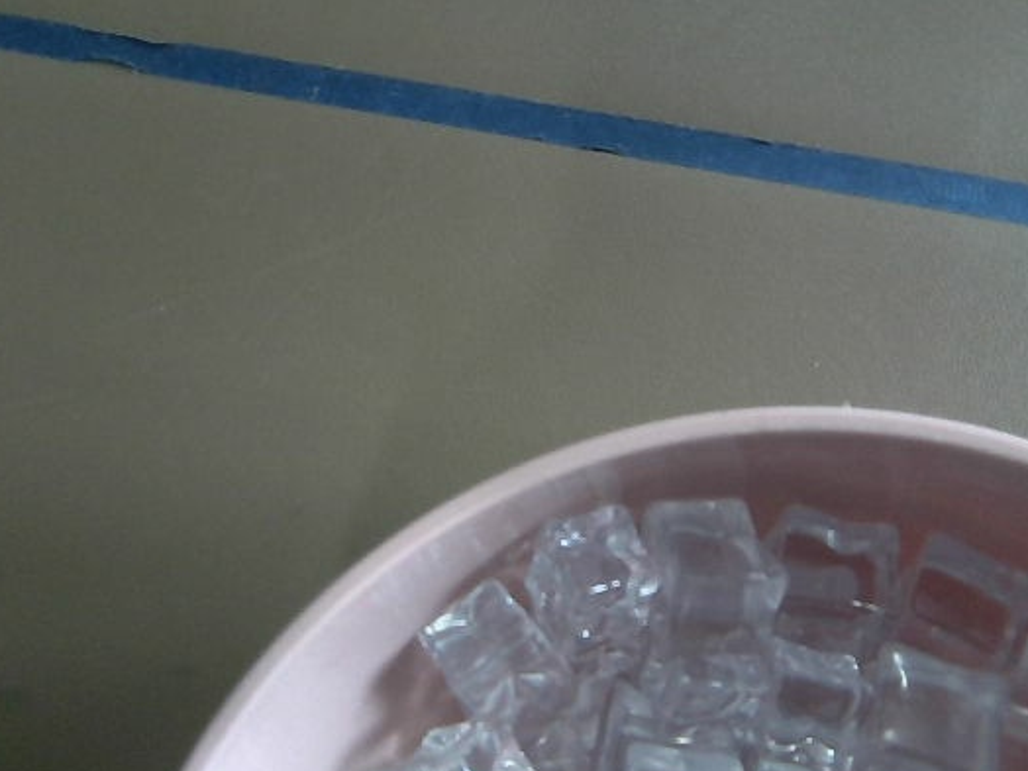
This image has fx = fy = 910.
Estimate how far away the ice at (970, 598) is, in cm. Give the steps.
Physical span ≈ 2.1 cm
Edges: (943, 658), (990, 557)
Apparent span = sqrt((990 - 943)^2 + (658 - 557)^2) = 111 px
Distance from the camera = focal length * physical span / apparent span = 910 * 2.1 / 111 = 17.2 cm
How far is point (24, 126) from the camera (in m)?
0.24
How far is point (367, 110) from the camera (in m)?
0.24
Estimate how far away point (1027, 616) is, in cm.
17.3
